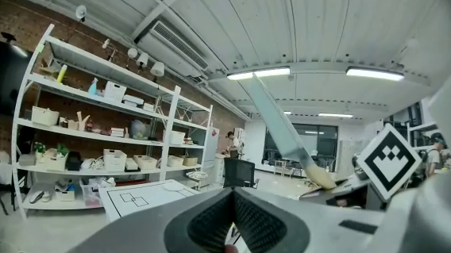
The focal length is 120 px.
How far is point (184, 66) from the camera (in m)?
2.23
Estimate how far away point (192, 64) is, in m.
2.26
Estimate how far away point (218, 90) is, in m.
3.97
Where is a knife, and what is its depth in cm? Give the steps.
Position in the image: (279, 125)
Edges: (275, 144), (295, 129)
Size in pixels = sqrt((295 - 275)^2 + (144 - 129)^2) = 25 px
Actual size: about 3.8 cm
Depth = focal length * actual size / size in pixels = 120 * 3.8 / 25 = 18.2 cm
